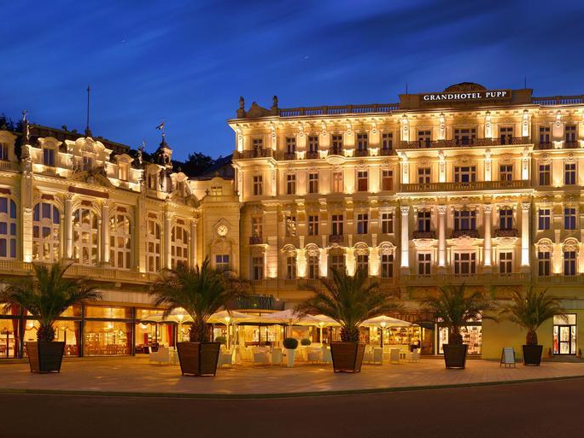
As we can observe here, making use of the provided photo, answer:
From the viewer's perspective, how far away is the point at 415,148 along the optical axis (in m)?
67.9

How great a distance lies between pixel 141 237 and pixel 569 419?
4719 centimetres

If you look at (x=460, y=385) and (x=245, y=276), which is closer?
(x=460, y=385)

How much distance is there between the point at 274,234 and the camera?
70.4m

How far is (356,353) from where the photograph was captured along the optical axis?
38.4 metres

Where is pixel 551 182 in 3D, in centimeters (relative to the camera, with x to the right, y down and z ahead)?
(1990, -281, 6762)

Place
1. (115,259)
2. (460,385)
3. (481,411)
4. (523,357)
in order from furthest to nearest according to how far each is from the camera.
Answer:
1. (115,259)
2. (523,357)
3. (460,385)
4. (481,411)

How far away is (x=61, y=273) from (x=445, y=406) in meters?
24.0

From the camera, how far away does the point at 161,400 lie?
25330 mm

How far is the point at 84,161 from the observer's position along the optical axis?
6127cm

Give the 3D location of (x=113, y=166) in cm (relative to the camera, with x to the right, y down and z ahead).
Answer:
(-1280, -379, 6375)

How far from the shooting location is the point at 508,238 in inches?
2620

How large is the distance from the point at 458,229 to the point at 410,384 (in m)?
38.1

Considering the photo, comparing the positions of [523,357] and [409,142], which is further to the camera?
[409,142]

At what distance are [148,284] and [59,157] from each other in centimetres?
1055

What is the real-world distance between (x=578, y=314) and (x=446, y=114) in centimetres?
1947

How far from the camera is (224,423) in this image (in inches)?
765

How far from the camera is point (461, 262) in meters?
67.7

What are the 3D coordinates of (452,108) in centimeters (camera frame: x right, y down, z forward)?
(1227, -851, 6787)

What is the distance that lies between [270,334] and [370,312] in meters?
23.2

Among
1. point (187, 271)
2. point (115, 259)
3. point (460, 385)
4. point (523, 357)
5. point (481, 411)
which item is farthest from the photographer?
point (115, 259)

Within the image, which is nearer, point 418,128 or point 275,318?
point 275,318

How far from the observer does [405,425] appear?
1903cm
